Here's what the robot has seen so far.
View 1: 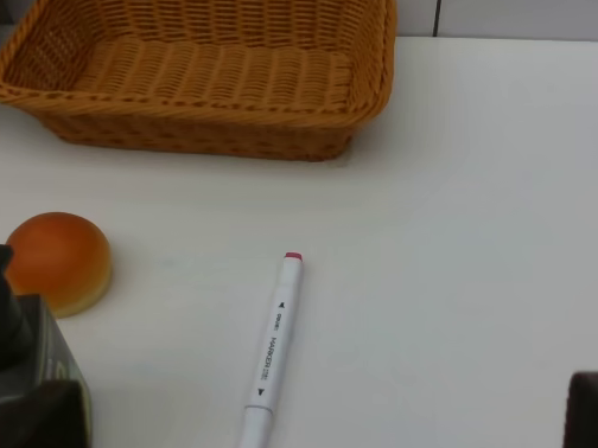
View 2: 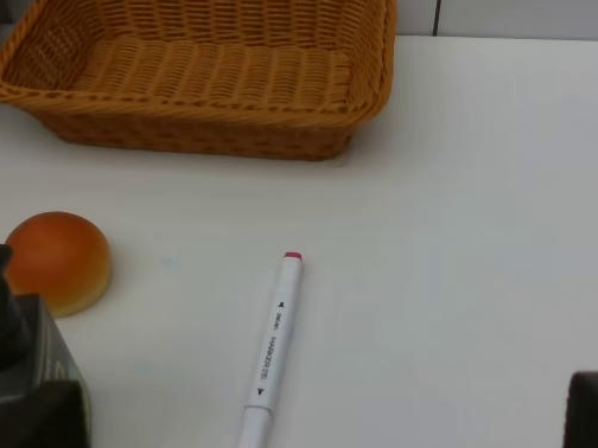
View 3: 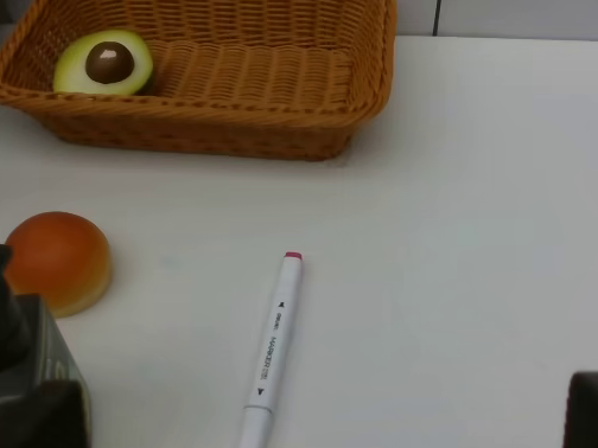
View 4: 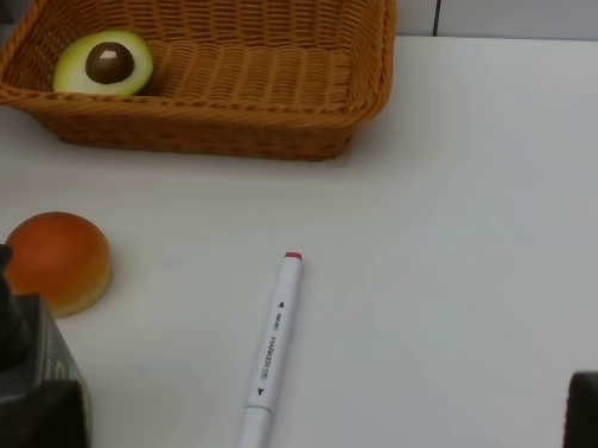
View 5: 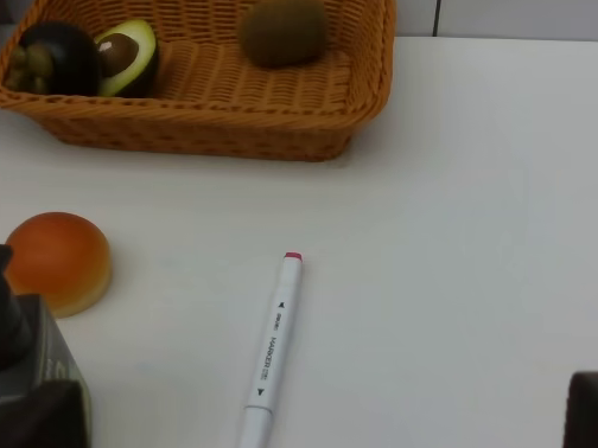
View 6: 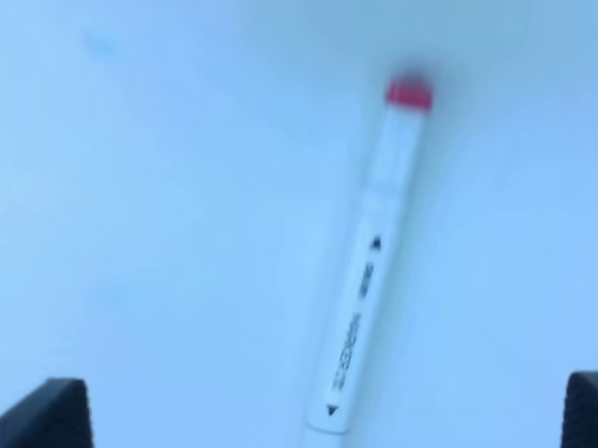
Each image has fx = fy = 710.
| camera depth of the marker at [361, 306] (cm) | 23.7 |
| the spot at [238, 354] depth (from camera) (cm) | 26.2 |
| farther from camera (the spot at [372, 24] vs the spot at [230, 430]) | spot at [230, 430] |
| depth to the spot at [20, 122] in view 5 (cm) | 59.9 |
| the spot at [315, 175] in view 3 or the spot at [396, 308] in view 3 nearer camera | spot at [396, 308] in view 3 |
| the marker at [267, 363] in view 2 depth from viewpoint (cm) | 42.2 |
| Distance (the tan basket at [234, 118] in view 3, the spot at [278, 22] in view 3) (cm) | 18.4 |
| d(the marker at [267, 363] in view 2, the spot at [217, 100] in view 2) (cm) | 19.1 |
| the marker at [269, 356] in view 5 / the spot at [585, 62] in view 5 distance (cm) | 40.5 |
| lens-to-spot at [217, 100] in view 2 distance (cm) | 50.3 |
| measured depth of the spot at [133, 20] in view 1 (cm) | 66.0 |
